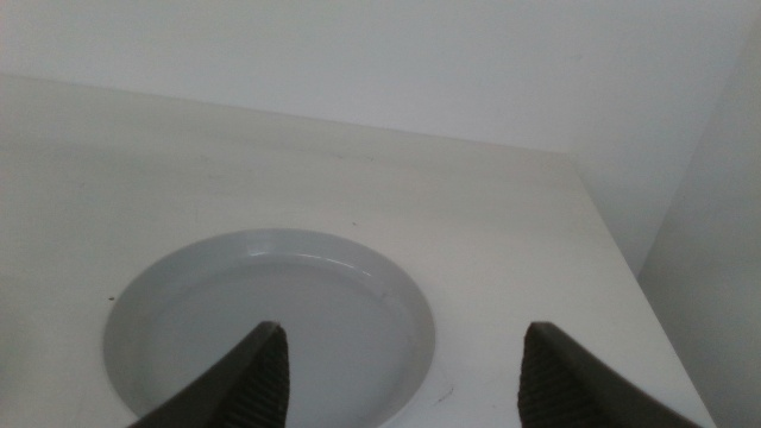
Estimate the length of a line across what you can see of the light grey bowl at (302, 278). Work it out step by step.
Real size ≈ 18.8 cm
Edge pixels: (110, 314), (434, 339)
Apparent size = √((434 − 110)² + (339 − 314)²) = 325 px
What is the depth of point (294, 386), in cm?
29.5
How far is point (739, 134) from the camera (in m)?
0.560
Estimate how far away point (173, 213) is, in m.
0.426
